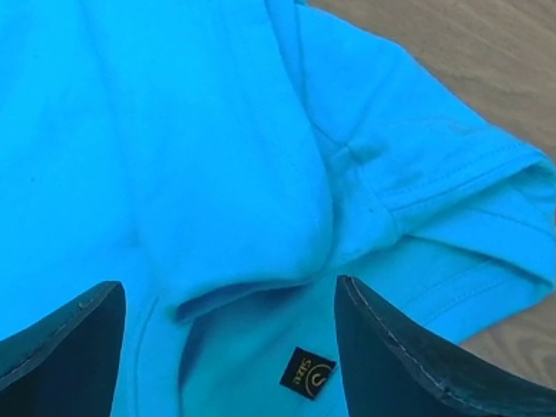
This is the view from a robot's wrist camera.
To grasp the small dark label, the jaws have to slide right.
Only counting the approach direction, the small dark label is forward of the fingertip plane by 1.5 cm.
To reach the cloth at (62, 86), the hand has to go left.
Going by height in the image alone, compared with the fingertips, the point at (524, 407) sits lower.
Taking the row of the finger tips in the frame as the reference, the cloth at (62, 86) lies above it.
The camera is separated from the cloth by 24.1 cm.
